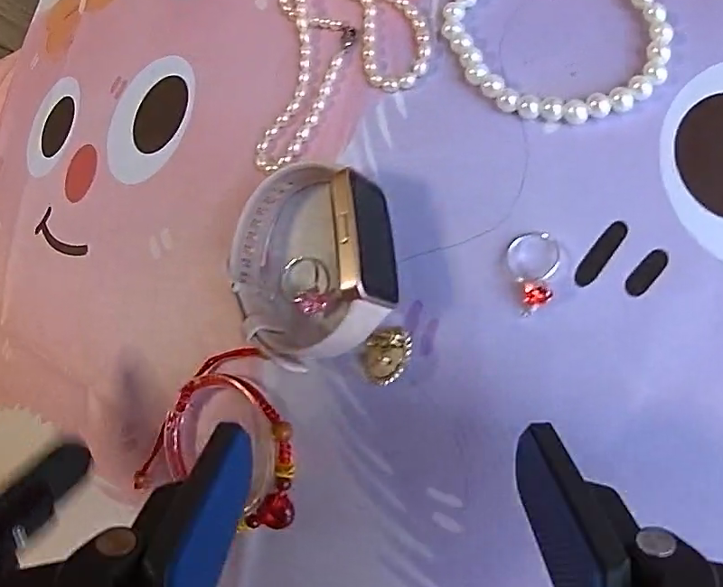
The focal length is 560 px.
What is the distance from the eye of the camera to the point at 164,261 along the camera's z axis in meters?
0.232

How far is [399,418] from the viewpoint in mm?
171

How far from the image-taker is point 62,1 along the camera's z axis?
33.8cm

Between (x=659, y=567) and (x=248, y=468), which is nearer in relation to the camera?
(x=659, y=567)

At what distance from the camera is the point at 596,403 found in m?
0.143

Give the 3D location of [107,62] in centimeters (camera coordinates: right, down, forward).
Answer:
(-15.2, -13.6, 28.3)

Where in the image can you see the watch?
(323,267)

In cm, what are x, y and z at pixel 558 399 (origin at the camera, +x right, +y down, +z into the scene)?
(5.6, 3.0, 14.8)

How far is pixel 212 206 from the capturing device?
0.221 m

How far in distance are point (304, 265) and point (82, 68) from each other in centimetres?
23.1

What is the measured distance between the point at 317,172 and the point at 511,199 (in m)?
0.065

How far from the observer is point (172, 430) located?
0.703ft

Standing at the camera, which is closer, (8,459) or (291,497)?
(291,497)

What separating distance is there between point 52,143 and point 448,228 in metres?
0.271

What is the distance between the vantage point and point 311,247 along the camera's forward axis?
194mm

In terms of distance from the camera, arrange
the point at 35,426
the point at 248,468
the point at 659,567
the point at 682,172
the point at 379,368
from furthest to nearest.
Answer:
the point at 35,426 → the point at 379,368 → the point at 682,172 → the point at 248,468 → the point at 659,567

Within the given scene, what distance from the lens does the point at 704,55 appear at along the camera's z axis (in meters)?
0.134

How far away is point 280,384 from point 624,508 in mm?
135
